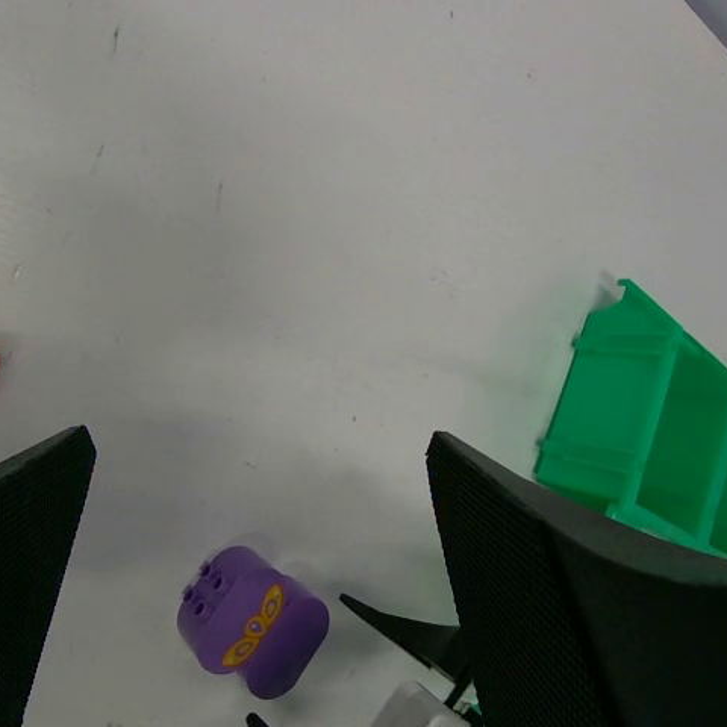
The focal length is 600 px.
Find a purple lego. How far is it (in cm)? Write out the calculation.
Pixel: (250, 621)
Edge pixels: (192, 584), (306, 663)
Span in the image = √((306 − 192)² + (663 − 584)²) = 139 px
True span ≈ 8.0 cm
Distance from the camera = focal length × true span ÷ span in the image = 600 × 8.0 ÷ 139 = 34.5 cm
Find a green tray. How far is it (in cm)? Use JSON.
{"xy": [695, 455], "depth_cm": 47.2}
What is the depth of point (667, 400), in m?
0.504
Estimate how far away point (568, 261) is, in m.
0.465
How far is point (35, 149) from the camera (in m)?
0.270
